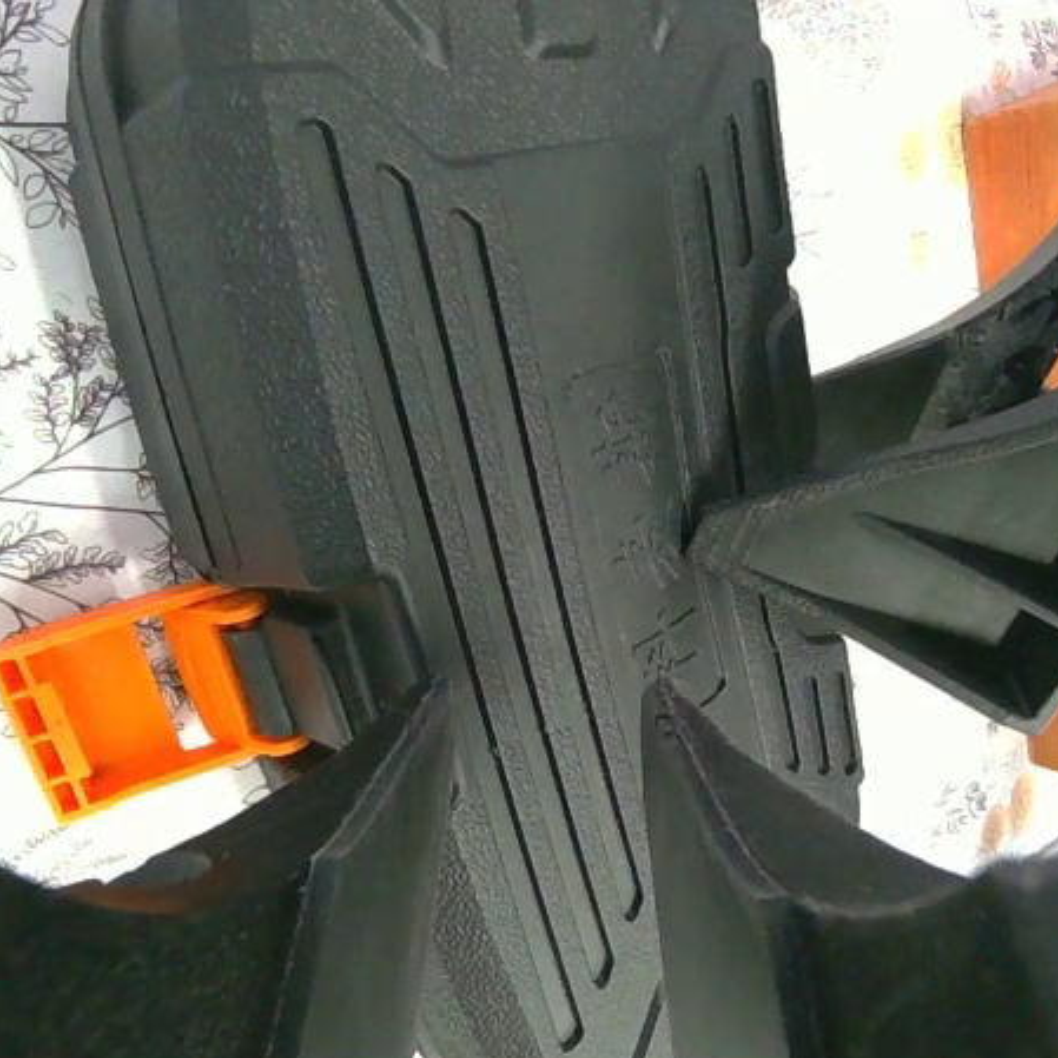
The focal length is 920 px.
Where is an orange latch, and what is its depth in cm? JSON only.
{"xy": [76, 682], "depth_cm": 16.8}
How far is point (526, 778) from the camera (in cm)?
17.2
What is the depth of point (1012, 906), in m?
0.036
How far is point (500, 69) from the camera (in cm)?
15.3
